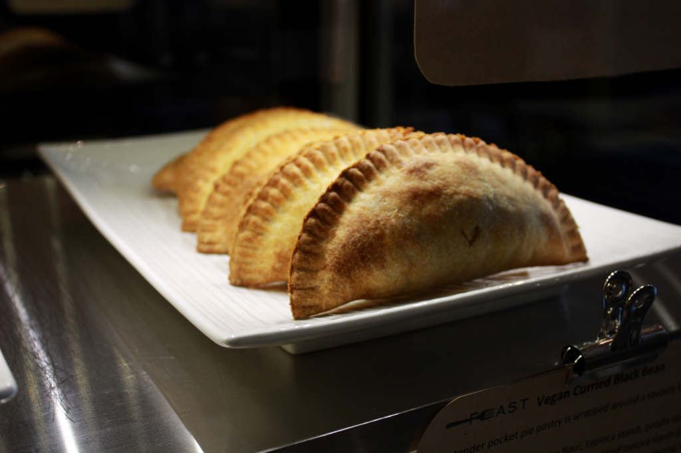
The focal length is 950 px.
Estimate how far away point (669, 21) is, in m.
0.409
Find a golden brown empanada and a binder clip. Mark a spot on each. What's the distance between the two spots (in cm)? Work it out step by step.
Golden brown empanada: pixel (427, 224), depth ≈ 43.3 cm
Binder clip: pixel (618, 333), depth ≈ 41.7 cm
Difference in the image plane ≈ 9.5 cm
Depth difference = 43.3 - 41.7 = 1.6 cm
Distance = sqrt(difference in the image plane^2 + depth difference^2) = sqrt(9.5^2 + 1.6^2) = 9.6 cm
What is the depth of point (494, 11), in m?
0.378
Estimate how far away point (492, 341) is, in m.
0.439
